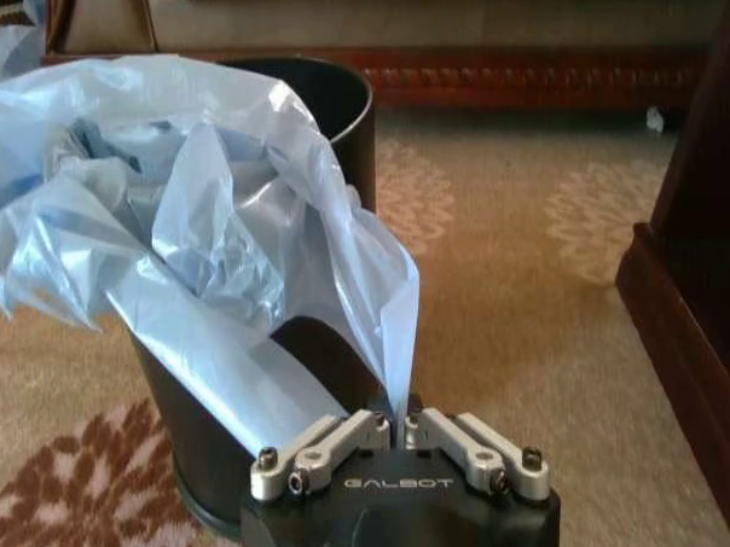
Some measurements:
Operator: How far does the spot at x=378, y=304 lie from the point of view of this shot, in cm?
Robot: 19.1 cm
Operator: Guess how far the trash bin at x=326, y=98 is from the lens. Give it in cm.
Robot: 36.8 cm
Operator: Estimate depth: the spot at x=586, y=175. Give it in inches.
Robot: 30.0 in
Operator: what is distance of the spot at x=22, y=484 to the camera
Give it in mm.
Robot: 387 mm
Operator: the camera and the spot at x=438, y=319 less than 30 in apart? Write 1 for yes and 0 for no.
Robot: 1
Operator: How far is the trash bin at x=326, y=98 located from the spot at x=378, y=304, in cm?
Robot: 22.6 cm
